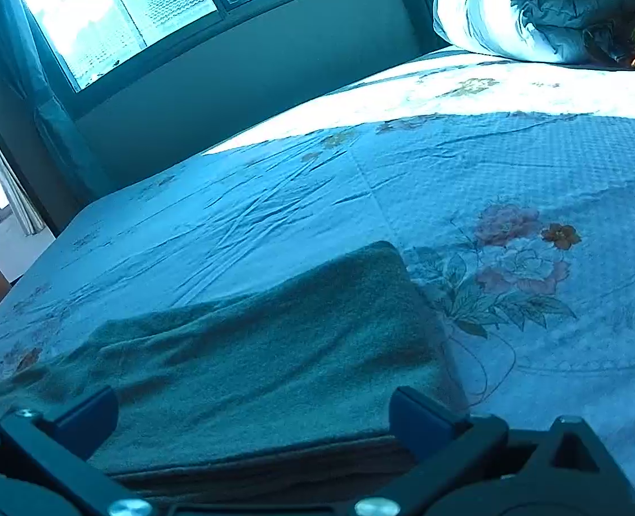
Which would the camera see as farther away: the bed sheet at pixel (548,179) or the point at pixel (266,354)? -> The bed sheet.
How far into the scene is the surface at (576,83), counting from the camera? -> Roughly 53.1 cm.
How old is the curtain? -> Can't tell from the photo.
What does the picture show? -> A robot gripper is positioned over a folded cloth on a bed with a floral sheet, near a window.
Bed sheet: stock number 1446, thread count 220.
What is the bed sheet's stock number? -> The bed sheet's stock number is 1446.
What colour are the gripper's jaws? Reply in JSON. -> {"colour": "black"}
